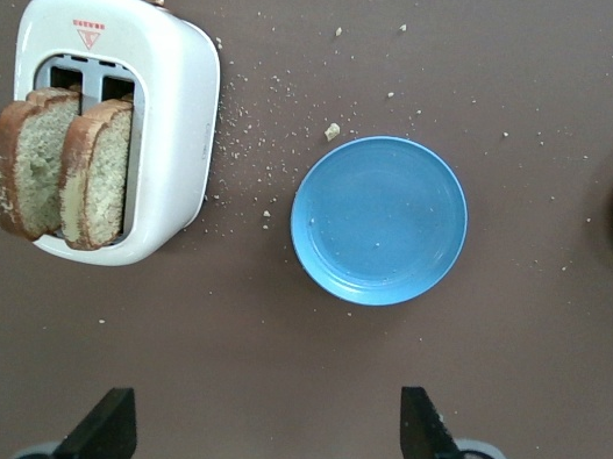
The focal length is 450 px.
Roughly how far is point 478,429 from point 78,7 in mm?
655

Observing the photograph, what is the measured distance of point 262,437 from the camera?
2.038ft

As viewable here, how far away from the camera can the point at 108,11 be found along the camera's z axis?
1.075 ft

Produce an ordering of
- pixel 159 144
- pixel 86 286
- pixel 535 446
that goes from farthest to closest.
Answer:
pixel 535 446
pixel 86 286
pixel 159 144

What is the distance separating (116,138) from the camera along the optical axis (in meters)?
0.331

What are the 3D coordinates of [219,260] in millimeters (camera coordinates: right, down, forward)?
(-107, 38, 551)

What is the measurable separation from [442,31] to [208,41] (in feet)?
0.805

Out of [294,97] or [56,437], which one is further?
[56,437]

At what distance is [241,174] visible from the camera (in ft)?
1.708

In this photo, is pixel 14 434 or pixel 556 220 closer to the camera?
pixel 556 220

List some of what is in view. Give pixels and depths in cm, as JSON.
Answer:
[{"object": "toaster", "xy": [173, 105], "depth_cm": 35.7}]

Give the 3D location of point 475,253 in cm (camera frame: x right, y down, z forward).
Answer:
(20.2, 2.9, 54.2)

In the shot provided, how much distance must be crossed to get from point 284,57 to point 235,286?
0.275m

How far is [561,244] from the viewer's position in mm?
536

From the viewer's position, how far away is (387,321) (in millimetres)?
568

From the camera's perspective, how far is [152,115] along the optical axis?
34.8 cm

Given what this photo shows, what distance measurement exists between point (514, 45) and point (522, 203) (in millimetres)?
174

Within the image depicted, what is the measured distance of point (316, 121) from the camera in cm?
50.3
